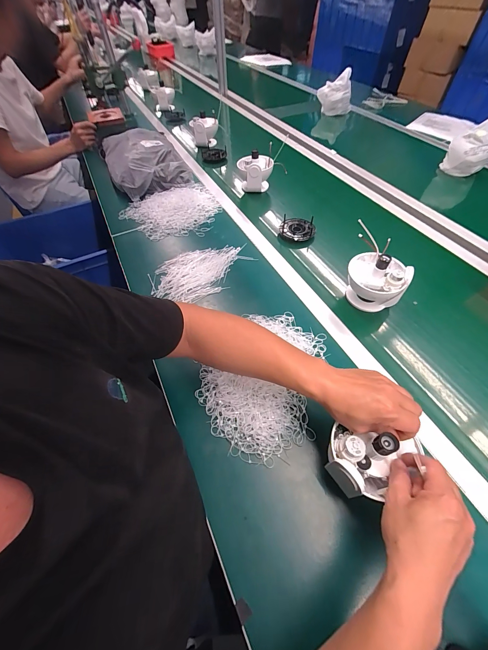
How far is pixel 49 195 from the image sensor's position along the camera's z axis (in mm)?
1195

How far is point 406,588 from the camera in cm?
23.7

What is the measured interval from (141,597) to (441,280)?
87.3 centimetres

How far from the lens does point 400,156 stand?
136.6 cm

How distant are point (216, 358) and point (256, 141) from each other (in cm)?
123.0

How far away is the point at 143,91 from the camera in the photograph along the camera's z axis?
152.2 centimetres

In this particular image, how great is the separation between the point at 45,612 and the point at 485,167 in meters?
1.376

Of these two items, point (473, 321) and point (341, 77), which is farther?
point (341, 77)

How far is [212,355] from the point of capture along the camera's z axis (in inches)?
15.35

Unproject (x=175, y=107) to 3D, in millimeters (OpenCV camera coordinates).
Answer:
(-350, -1118, 1363)

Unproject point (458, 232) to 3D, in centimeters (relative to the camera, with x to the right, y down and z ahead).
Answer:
(62.0, -26.7, 76.8)

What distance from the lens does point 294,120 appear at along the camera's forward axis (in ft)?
4.642

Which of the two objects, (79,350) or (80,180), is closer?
(79,350)

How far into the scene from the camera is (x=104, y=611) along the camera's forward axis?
0.184 m

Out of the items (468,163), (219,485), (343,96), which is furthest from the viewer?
(343,96)

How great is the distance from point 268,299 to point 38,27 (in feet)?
6.055

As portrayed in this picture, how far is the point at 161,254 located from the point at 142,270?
77 mm

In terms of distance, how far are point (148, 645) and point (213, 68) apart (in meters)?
2.913

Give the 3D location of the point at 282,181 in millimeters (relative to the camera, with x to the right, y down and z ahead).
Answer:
(129, -482, 894)

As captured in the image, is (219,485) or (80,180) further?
(80,180)

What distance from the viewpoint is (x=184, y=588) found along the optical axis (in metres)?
0.273

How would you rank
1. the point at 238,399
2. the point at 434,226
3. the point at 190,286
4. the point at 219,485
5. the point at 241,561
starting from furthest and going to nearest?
the point at 434,226 → the point at 190,286 → the point at 238,399 → the point at 219,485 → the point at 241,561

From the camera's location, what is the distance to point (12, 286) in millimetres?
221
